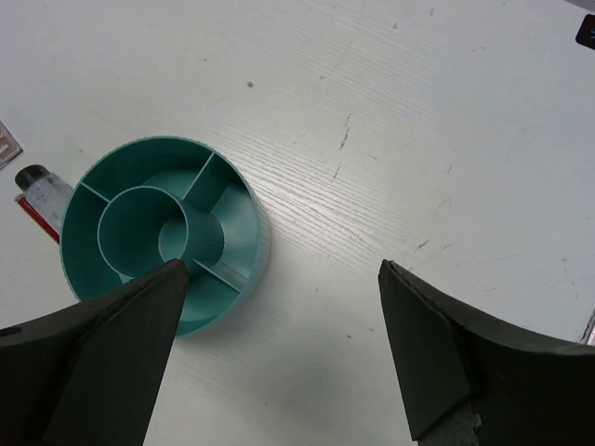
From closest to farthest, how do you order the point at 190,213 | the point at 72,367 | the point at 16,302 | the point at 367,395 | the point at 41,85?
1. the point at 72,367
2. the point at 190,213
3. the point at 367,395
4. the point at 16,302
5. the point at 41,85

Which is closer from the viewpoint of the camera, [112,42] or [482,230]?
[482,230]

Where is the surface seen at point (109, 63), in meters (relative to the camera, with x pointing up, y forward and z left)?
(0.174, 0.380, 0.199)

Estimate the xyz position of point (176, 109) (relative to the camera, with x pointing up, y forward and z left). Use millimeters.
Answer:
(122, 371, 125)

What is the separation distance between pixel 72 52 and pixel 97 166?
0.202 metres

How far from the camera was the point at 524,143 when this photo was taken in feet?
1.150

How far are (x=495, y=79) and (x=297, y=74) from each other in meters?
0.197

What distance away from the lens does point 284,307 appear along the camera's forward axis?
13.57 inches

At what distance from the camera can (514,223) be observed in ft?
1.125

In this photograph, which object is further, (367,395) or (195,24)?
(195,24)

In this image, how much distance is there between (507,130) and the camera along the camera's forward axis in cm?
35.3

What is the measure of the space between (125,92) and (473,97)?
355 millimetres

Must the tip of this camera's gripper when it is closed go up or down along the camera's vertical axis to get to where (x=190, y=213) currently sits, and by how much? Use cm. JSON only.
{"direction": "up", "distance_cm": 2.7}

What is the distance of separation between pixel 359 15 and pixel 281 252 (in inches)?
10.10

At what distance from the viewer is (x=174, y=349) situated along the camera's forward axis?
0.345 m

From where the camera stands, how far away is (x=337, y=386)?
33.5cm

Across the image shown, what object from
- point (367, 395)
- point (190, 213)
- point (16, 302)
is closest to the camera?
point (190, 213)

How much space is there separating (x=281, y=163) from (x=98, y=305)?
28.0cm

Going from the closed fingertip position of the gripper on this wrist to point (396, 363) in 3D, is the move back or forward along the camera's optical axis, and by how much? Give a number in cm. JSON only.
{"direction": "back", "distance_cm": 2.2}

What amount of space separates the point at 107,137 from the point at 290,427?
0.338 metres

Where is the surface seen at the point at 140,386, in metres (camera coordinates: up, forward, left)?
(-0.047, 0.108, 0.047)

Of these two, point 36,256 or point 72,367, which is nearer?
point 72,367

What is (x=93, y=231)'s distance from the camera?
291mm

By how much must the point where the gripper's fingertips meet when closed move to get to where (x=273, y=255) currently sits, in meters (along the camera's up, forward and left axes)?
(-0.010, 0.201, 0.017)

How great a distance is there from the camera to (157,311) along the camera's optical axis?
120mm

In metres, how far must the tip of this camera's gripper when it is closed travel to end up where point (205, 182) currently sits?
0.157

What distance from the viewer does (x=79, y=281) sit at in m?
0.288
